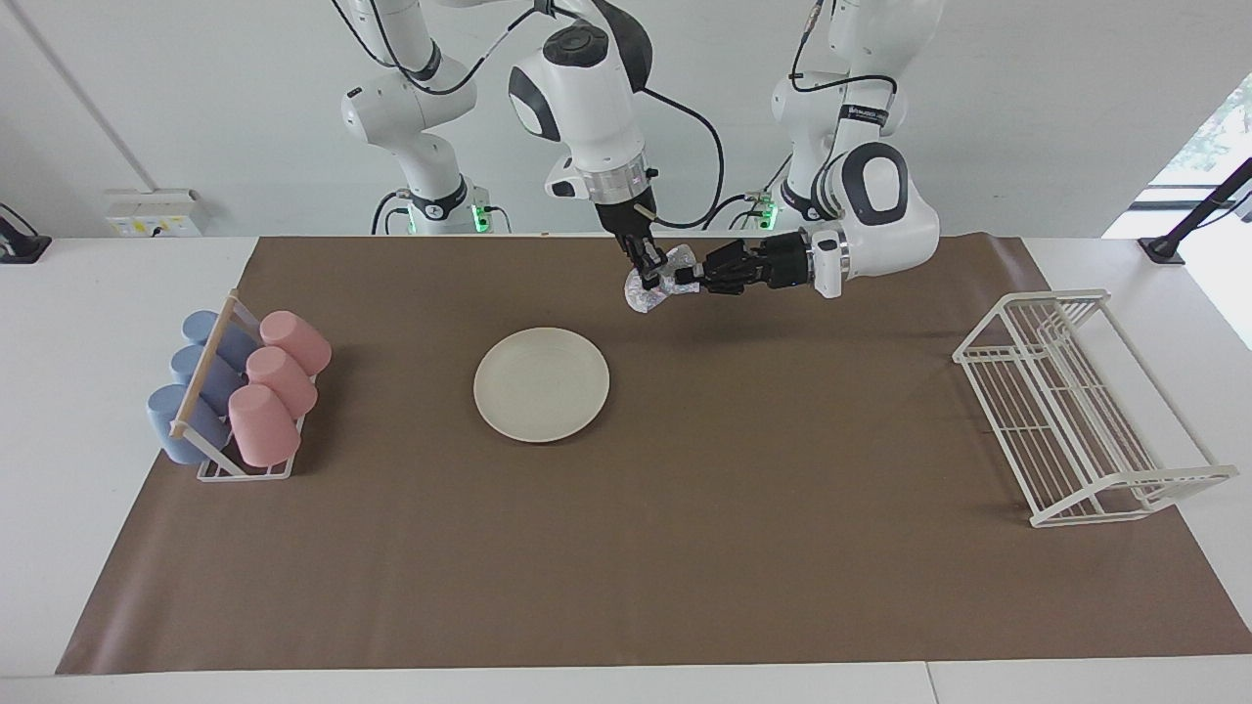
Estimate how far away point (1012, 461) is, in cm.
94.5
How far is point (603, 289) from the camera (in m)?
1.16
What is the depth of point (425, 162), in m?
1.19
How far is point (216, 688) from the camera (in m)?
0.76
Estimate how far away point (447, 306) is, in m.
1.13
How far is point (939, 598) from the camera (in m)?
0.84
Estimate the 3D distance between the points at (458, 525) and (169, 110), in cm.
155.1
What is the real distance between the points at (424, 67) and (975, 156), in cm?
168.1
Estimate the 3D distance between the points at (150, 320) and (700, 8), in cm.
137.5
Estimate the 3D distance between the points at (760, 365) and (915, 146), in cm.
120.4
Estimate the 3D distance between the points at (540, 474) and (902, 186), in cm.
65.8
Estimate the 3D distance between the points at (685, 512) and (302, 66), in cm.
150.1
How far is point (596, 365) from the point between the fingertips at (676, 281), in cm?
25.9
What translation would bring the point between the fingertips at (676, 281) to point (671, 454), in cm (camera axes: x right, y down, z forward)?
0.2, 26.5, 11.4
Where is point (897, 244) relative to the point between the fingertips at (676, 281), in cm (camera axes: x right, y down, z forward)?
28.5, -4.0, -6.2
